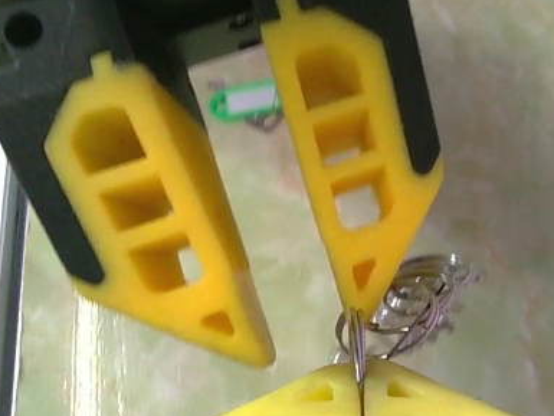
Of the spot at pixel (150, 315) and the spot at pixel (318, 314), the one with the larger depth is the spot at pixel (318, 314).
The distance between the lens and the spot at pixel (382, 294) is 0.108 m.
The depth of the spot at pixel (511, 16) exceeds that of the spot at pixel (92, 167) by 0.262 m.
Seen from the camera, the spot at pixel (347, 48) lies at a depth of 0.096 m.
The distance between the lens and the spot at pixel (363, 261) is 0.106 m.
